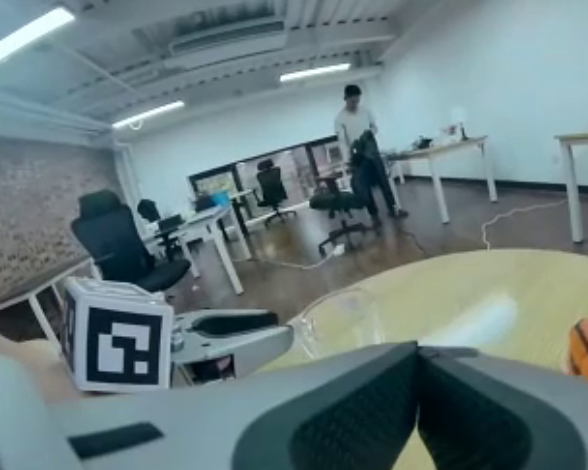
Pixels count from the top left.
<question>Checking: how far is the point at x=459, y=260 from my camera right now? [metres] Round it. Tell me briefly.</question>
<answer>Approximately 0.5 m.</answer>
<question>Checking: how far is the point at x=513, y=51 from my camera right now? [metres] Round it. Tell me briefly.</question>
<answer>Approximately 1.9 m.</answer>
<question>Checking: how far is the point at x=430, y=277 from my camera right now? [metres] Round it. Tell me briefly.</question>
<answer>Approximately 0.5 m.</answer>
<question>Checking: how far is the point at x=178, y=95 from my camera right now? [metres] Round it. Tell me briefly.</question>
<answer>Approximately 5.0 m.</answer>
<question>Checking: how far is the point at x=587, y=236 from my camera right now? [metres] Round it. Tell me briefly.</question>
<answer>Approximately 1.3 m.</answer>
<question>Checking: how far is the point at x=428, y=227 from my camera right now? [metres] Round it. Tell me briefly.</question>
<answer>Approximately 2.7 m.</answer>
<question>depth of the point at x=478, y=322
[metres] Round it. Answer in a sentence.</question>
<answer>It's 0.3 m away.</answer>
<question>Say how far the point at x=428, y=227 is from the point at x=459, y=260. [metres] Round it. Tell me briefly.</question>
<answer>2.4 m</answer>
